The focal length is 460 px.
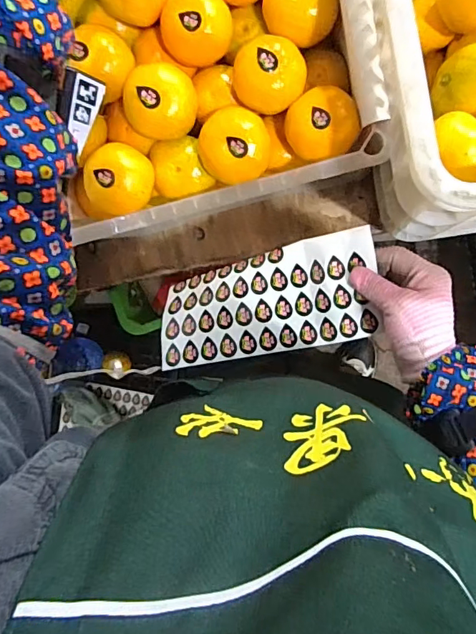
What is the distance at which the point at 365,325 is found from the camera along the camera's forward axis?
0.429 m

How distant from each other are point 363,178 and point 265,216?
0.473ft

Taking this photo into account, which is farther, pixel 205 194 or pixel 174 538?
pixel 205 194

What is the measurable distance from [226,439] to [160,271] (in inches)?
18.25

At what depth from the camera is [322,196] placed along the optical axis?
0.626 m

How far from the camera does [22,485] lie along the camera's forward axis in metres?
0.209

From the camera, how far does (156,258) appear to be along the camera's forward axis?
0.689 m

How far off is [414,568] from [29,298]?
0.261 meters

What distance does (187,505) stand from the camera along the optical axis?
0.726 ft

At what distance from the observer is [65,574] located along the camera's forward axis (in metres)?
0.192

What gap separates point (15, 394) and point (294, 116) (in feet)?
1.098

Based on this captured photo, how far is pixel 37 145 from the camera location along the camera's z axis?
0.994ft

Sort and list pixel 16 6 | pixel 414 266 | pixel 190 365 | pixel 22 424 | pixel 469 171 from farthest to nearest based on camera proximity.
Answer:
pixel 190 365
pixel 414 266
pixel 469 171
pixel 16 6
pixel 22 424

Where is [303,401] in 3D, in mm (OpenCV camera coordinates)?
(42, 52, 287)

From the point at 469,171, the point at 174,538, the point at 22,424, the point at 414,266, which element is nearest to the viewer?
the point at 174,538

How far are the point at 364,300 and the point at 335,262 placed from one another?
0.151ft

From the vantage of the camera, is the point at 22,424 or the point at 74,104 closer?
the point at 22,424

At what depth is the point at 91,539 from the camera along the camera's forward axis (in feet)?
0.677

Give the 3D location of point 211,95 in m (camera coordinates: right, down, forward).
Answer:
(-0.026, -0.221, 0.458)

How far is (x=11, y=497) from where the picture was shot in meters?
0.201

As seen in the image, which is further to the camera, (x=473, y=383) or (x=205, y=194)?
(x=205, y=194)

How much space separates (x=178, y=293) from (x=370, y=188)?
0.296m

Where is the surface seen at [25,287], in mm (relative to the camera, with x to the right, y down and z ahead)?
(-129, -19, 297)
